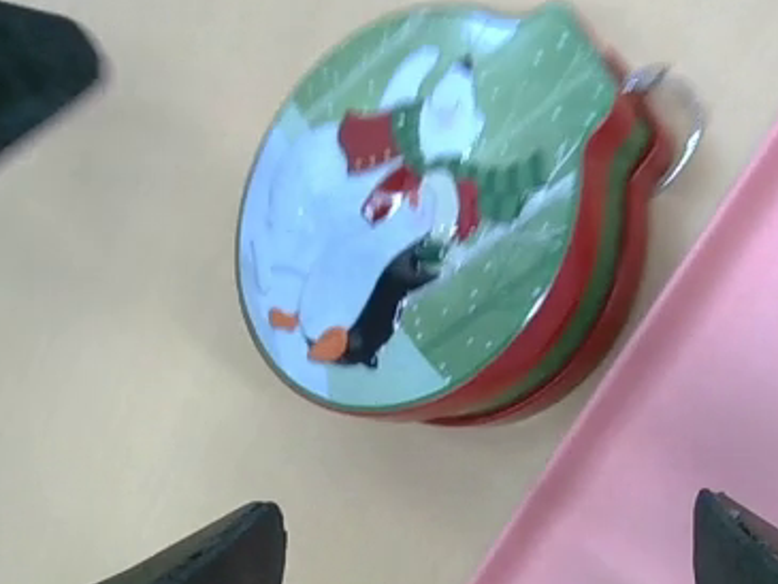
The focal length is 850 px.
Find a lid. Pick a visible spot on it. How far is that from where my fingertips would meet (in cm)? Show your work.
Where the fingertips would meet: pixel (486, 518), depth: about 14.9 cm
Lid: pixel (414, 199), depth: about 22.7 cm
Forward = object depth - fingertip depth = 22.7 - 14.9 = 7.8 cm
Right of the fingertips: about -2.2 cm
Down from the fingertips: about -7.6 cm
Total distance = sqrt(forward^2 + right^2 + down^2) = sqrt(7.8^2 + (-2.2)^2 + (-7.6)^2) = 11.1 cm
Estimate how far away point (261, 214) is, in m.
0.252
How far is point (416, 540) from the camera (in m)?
0.271
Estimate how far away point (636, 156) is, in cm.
22.5
